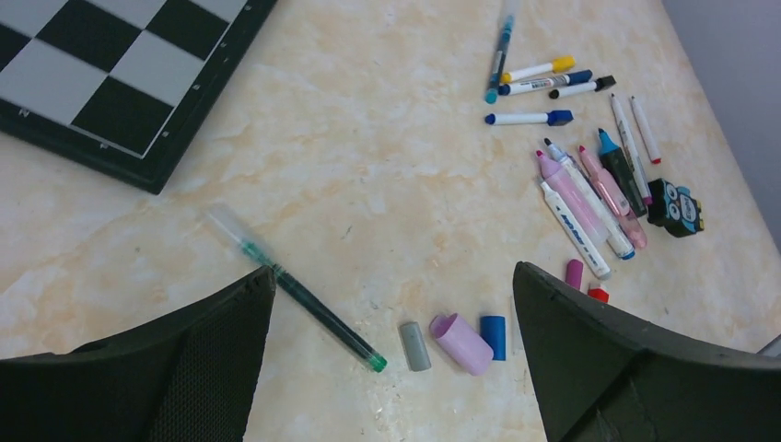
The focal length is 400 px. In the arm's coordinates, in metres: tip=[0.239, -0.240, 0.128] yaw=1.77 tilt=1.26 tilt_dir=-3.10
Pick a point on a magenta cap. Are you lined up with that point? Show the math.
Magenta cap: at (457, 336)
Where the gripper would land if lowered vertically: (319, 309)
Gap right in the picture ≈ 0.091 m
Gap up in the picture ≈ -0.013 m
Picture right, in the arm's axes = (cos(yaw), sin(yaw)) = (cos(1.77), sin(1.77)) = (-0.198, 0.980)
Picture up, in the arm's axes = (-sin(yaw), cos(yaw)) = (-0.980, -0.198)
Move = gap right · picture right + gap up · picture up = 0.091 · (-0.198, 0.980) + (-0.013) · (-0.980, -0.198) = (-0.005, 0.092) m
Target = tip + move = (0.239, -0.240) + (-0.005, 0.092) = (0.234, -0.148) m
Length of the move = √((-0.005)² + 0.092²) = 0.092 m
Lined up (within 0.02 m)? 0.092 ≥ 0.02, so no
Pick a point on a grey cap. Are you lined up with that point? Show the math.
Grey cap: at (413, 343)
Where the gripper would land if lowered vertically: (319, 309)
Gap right in the picture ≈ 0.065 m
Gap up in the picture ≈ -0.017 m
Picture right, in the arm's axes = (cos(yaw), sin(yaw)) = (cos(1.77), sin(1.77)) = (-0.198, 0.980)
Picture up, in the arm's axes = (-sin(yaw), cos(yaw)) = (-0.980, -0.198)
Move = gap right · picture right + gap up · picture up = 0.065 · (-0.198, 0.980) + (-0.017) · (-0.980, -0.198) = (0.004, 0.067) m
Target = tip + move = (0.239, -0.240) + (0.004, 0.067) = (0.243, -0.173) m
Length of the move = √(0.004² + 0.067²) = 0.067 m
Lined up (within 0.02 m)? 0.067 ≥ 0.02, so no
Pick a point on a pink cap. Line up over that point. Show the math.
Pink cap: at (576, 273)
Where the gripper would land if lowered vertically: (319, 309)
Gap right in the picture ≈ 0.220 m
Gap up in the picture ≈ 0.043 m
Picture right, in the arm's axes = (cos(yaw), sin(yaw)) = (cos(1.77), sin(1.77)) = (-0.198, 0.980)
Picture up, in the arm's axes = (-sin(yaw), cos(yaw)) = (-0.980, -0.198)
Move = gap right · picture right + gap up · picture up = 0.220 · (-0.198, 0.980) + 0.043 · (-0.980, -0.198) = (-0.086, 0.207) m
Target = tip + move = (0.239, -0.240) + (-0.086, 0.207) = (0.153, -0.033) m
Length of the move = √((-0.086)² + 0.207²) = 0.224 m
Lined up before moving (within 0.02 m)? 0.224 ≥ 0.02, so no
